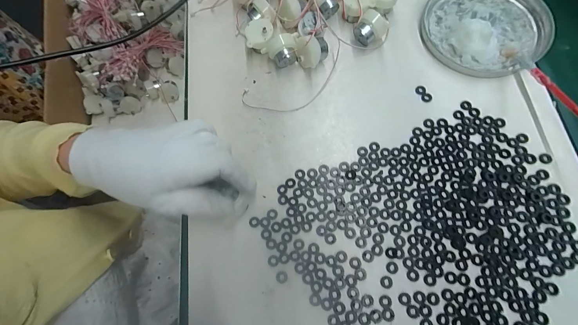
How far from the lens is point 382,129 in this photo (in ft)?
0.909

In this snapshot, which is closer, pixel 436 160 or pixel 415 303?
pixel 415 303

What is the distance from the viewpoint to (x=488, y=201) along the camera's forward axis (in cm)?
24.6

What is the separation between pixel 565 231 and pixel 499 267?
69mm

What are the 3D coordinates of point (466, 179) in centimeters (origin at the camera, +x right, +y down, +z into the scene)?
(17.0, 1.7, 25.3)

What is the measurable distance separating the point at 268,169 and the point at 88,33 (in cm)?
45.9

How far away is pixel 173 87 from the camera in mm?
470

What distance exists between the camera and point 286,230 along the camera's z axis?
253mm

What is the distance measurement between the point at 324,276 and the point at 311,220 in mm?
50

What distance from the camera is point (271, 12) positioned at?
0.987ft

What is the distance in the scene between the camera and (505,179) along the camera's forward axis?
9.80 inches

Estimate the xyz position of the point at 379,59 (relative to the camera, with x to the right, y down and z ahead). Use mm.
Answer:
(104, -119, 303)

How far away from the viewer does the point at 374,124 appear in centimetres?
28.0

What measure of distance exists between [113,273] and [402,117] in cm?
32.6

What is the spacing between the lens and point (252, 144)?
0.925 feet

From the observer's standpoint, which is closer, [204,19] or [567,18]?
[204,19]

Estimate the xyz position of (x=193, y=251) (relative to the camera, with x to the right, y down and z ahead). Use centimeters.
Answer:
(-9.0, 8.4, 24.7)

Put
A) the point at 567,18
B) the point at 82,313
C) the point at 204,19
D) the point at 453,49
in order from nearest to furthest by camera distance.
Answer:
the point at 82,313 < the point at 453,49 < the point at 204,19 < the point at 567,18

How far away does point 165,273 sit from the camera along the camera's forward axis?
0.344m

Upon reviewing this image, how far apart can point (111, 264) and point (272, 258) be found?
0.152 metres

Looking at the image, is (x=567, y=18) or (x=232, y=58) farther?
(x=567, y=18)

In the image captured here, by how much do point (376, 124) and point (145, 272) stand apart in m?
0.331

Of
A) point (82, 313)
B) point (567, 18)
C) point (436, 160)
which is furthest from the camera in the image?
point (567, 18)
